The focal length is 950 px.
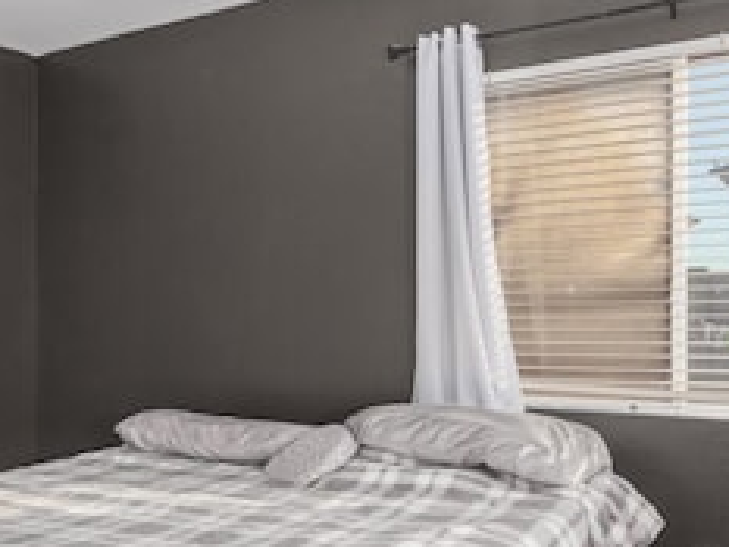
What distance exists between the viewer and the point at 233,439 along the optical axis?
3.21m

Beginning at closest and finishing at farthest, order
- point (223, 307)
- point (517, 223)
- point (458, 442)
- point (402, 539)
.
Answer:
point (402, 539) → point (458, 442) → point (517, 223) → point (223, 307)

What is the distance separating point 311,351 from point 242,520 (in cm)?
138

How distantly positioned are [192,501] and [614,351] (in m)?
1.48

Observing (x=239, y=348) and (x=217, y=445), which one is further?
(x=239, y=348)

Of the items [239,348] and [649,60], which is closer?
[649,60]

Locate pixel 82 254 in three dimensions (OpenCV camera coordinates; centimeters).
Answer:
(-134, -8, 445)

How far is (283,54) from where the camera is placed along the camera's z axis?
391cm

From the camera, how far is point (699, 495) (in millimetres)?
2978

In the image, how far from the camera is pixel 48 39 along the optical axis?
4.42 meters

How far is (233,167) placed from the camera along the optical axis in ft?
13.2

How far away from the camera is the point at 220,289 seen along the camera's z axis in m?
4.02

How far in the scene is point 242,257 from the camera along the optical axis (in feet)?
13.0

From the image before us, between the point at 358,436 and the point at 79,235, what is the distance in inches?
80.7

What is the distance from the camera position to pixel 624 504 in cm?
279

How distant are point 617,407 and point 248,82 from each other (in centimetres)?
200

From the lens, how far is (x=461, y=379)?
3276 millimetres

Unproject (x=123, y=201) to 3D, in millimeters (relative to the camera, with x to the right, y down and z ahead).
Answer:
(-1113, -323, 4329)

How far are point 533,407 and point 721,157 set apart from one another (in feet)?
3.32

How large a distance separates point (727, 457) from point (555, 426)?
56cm

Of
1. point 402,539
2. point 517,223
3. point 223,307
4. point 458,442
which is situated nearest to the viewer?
point 402,539

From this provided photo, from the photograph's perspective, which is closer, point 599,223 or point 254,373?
point 599,223

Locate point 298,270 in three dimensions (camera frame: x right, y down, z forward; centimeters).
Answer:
(-27, -1, 382)
